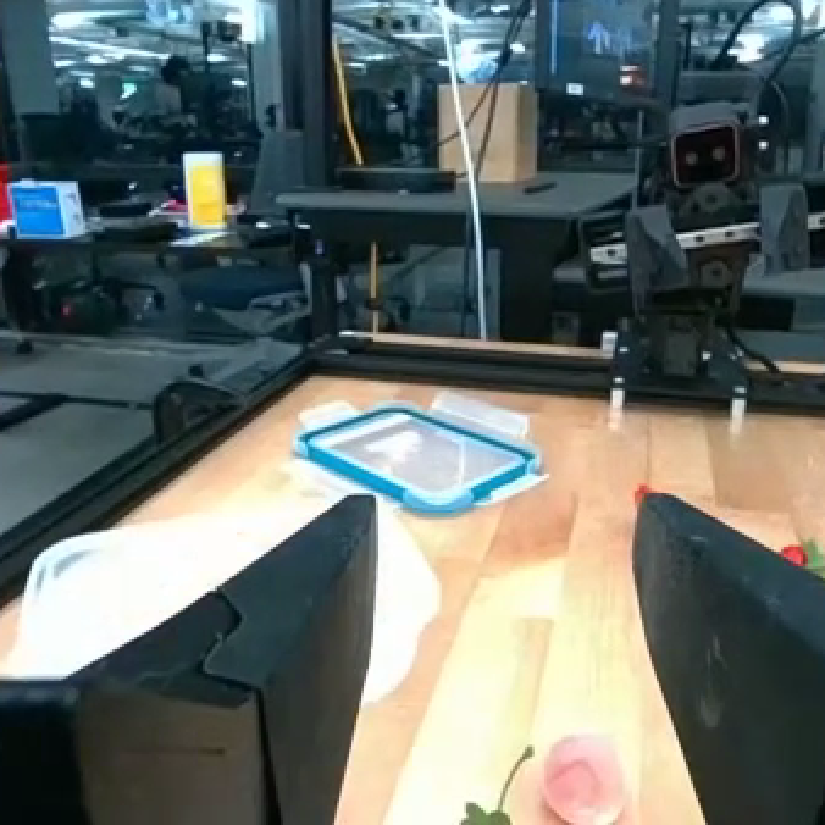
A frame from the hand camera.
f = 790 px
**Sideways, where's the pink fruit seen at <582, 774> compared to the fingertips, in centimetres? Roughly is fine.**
5 to the right

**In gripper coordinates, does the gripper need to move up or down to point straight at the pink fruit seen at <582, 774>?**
down

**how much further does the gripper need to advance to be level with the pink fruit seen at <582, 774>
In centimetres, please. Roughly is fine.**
14

